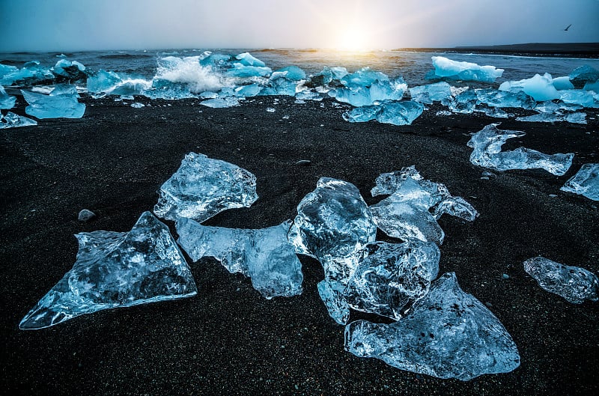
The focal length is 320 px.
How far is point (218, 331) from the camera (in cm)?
75.3
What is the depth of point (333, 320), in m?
0.788
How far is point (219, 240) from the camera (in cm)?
94.3
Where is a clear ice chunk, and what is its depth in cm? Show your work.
Pixel: (116, 275)
Edges: (19, 326), (177, 249)
Apparent span = sqrt((177 - 19)**2 + (326 - 249)**2) = 176 px
Actual span ~ 45.0 cm
Depth = focal length * actual span / apparent span = 320 * 45.0 / 176 = 81.8 cm
